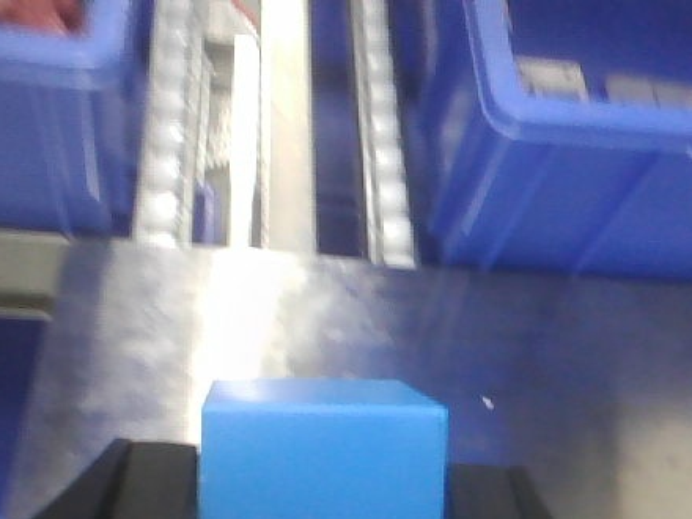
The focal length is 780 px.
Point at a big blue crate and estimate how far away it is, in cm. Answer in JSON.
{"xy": [606, 184], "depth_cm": 46.3}
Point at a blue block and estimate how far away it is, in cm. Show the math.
Pixel: (323, 486)
Opposite edges: (201, 512), (440, 515)
Size in the image = sqrt((440 - 201)**2 + (515 - 512)**2) = 239 px
Actual size ~ 3.3 cm
Depth = focal length * actual size / size in the image = 780 * 3.3 / 239 = 10.8 cm
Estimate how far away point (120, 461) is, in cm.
11.0
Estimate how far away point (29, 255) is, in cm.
51.0
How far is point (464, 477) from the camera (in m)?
0.115
